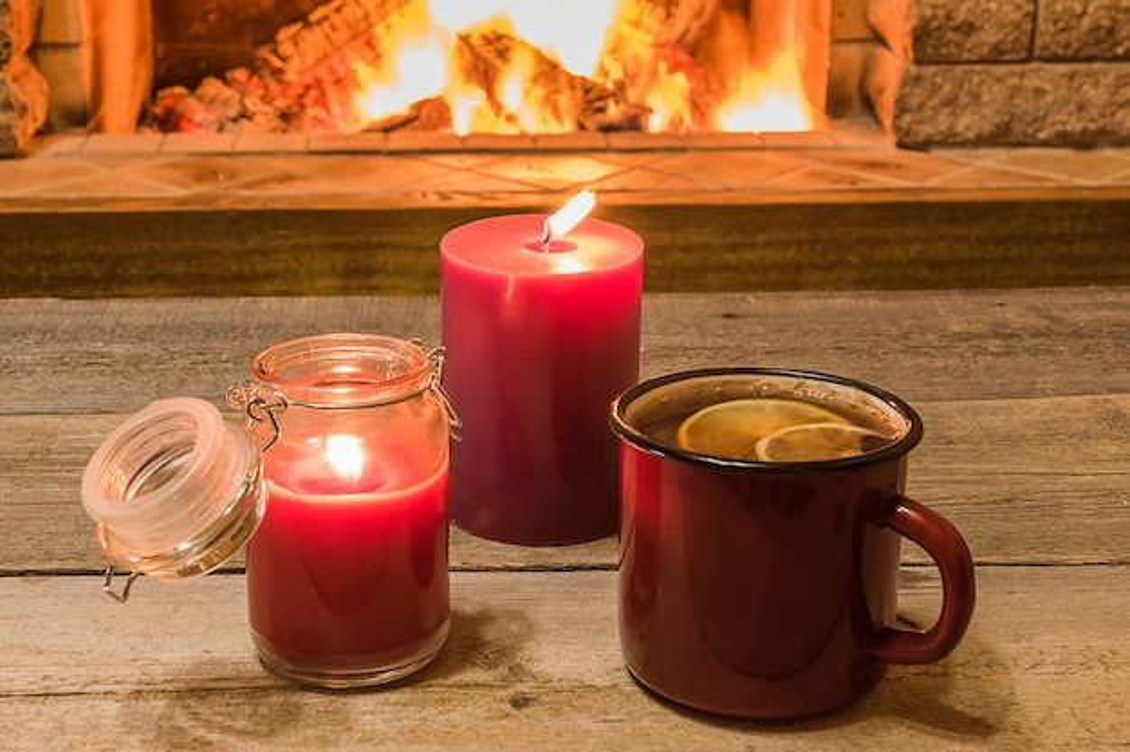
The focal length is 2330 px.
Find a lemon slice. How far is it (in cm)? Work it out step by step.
Position in the image: (746, 424)
Edge pixels: (676, 439), (843, 419)
Apparent size = √((843 − 676)² + (439 − 419)²) = 168 px
Real size ≈ 4.8 cm
Depth = focal length × real size / apparent size = 2330 × 4.8 / 168 = 66.6 cm
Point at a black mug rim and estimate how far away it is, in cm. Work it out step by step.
Position in the image: (757, 464)
Edge pixels: (612, 417), (919, 431)
Apparent size = √((919 − 612)² + (431 − 417)²) = 307 px
Real size ≈ 8.5 cm
Depth = focal length × real size / apparent size = 2330 × 8.5 / 307 = 64.5 cm
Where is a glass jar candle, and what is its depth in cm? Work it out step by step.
Position in the image: (314, 507)
Edge pixels: (148, 410), (448, 590)
Apparent size = √((448 − 148)² + (590 − 410)²) = 350 px
Real size ≈ 9.9 cm
Depth = focal length × real size / apparent size = 2330 × 9.9 / 350 = 65.9 cm
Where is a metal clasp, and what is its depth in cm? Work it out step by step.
Position in the image: (439, 388)
Edge pixels: (417, 339), (459, 440)
Apparent size = √((459 − 417)² + (440 − 339)²) = 109 px
Real size ≈ 3.3 cm
Depth = focal length × real size / apparent size = 2330 × 3.3 / 109 = 70.5 cm
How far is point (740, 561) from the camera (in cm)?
63.0
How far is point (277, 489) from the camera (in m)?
0.658
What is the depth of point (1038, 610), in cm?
70.5
